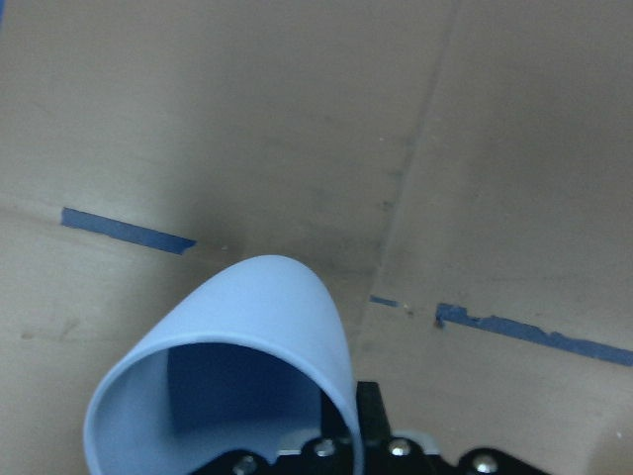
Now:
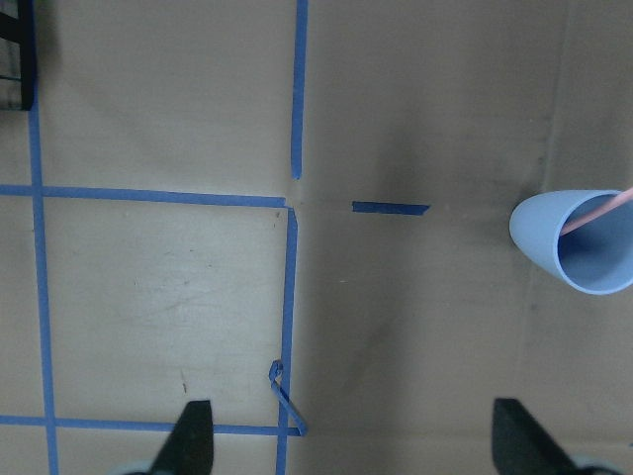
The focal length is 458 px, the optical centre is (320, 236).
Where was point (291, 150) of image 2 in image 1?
out of view
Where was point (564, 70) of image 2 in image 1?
[445, 71]
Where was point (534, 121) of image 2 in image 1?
[387, 141]
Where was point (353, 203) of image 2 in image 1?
[64, 211]
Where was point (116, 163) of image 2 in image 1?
out of view
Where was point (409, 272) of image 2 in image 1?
hidden
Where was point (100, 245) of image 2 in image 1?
out of view
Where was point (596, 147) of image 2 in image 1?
[477, 205]
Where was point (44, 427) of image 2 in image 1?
out of view
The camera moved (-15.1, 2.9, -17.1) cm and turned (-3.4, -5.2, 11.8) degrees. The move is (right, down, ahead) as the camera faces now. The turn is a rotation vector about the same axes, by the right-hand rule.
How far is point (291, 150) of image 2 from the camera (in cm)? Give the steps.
In image 1: out of view, so can't triangulate
Estimated depth: about 42.5 cm
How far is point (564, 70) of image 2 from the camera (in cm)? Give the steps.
In image 1: (445, 71)
Lens distortion: small
With the camera's turn undone = (445, 71) rotated by (3.4, 5.2, -11.8) degrees = (453, 7)
Parallax in x = 453 - 564 = -111 px
Pixels from centre = 453 - 320 = 133 px
Depth = (focal length * move right - pixels from centre * move ahead) / parallax = (458 * (-15.1) - 133 * (-17.1)) / (-111) = (-6915.8 - (-2274.3)) / (-111) = -4641.5 / (-111) = 41.8 cm
